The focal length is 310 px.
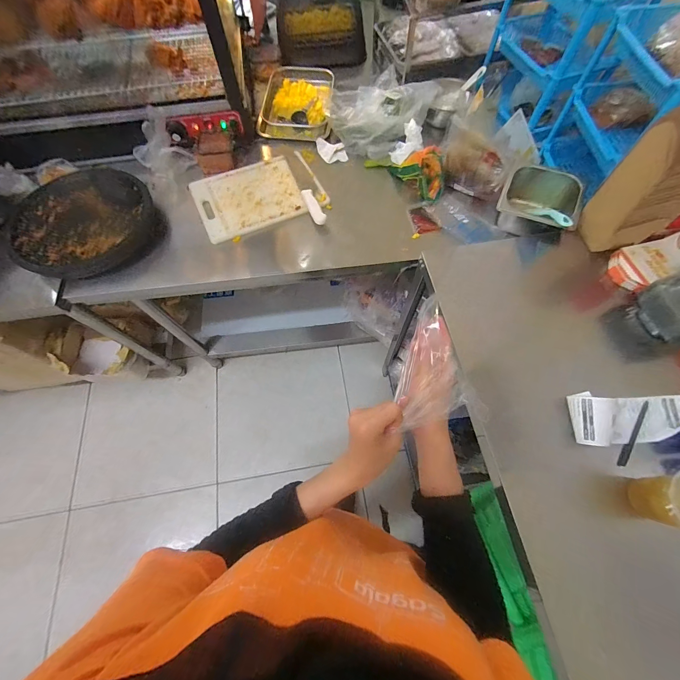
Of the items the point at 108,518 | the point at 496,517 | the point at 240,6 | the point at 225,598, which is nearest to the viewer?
the point at 225,598

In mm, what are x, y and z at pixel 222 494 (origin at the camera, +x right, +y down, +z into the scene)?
(-495, 653, 1291)

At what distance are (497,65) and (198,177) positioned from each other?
1.052m

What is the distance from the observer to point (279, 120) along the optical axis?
3.480ft

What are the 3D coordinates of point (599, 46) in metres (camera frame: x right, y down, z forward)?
(0.594, -0.670, 0.698)

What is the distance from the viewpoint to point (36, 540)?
4.245 ft

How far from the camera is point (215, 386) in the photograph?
4.828 feet

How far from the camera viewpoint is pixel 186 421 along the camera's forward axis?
1411 mm

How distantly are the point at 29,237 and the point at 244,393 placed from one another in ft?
3.011

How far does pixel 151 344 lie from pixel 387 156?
47.81 inches

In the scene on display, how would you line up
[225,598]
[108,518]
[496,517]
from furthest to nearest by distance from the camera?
1. [108,518]
2. [496,517]
3. [225,598]

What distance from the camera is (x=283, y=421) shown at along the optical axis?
4.578ft

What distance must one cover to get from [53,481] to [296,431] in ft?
3.851

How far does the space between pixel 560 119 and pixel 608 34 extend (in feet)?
0.540

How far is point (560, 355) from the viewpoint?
2.579 feet

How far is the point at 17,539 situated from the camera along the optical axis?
1297 mm

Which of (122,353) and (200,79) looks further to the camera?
(122,353)

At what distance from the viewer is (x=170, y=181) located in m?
0.893

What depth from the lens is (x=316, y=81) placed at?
1.024 meters

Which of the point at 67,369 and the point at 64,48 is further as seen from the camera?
the point at 67,369

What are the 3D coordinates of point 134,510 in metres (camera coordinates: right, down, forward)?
(-0.868, 0.719, 1.287)

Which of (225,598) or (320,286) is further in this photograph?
(320,286)

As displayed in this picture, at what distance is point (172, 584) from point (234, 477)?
1148mm
